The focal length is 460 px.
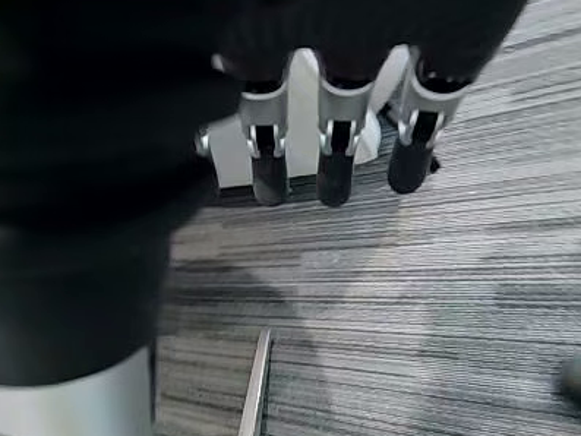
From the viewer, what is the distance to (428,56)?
0.081m

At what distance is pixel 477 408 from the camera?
59.2 cm

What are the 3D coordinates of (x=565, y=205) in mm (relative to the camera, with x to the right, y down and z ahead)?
(351, -12, 636)

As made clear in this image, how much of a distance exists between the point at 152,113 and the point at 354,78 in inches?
3.85

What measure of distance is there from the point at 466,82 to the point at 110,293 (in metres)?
0.088

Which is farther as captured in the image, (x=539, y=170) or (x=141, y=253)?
(x=539, y=170)

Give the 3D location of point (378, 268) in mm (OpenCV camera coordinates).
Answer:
(135, 78, 717)

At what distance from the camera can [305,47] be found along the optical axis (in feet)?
0.238

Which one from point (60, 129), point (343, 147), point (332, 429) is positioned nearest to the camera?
point (60, 129)

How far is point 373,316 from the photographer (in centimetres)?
69.4

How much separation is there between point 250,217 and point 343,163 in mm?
686

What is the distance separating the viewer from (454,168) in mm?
716

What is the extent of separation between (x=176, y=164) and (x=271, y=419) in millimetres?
732

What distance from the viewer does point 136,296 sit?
0.065m

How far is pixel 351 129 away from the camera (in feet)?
0.559

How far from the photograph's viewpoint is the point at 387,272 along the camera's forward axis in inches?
27.87

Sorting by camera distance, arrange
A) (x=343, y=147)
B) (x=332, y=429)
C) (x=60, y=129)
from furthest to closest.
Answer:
(x=332, y=429) → (x=343, y=147) → (x=60, y=129)

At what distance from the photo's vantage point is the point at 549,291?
0.607 metres

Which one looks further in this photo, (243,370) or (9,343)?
(243,370)

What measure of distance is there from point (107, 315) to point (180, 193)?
0.020 metres

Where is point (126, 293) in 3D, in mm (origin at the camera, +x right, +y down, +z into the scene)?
(-23, 10, 62)

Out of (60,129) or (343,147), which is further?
(343,147)
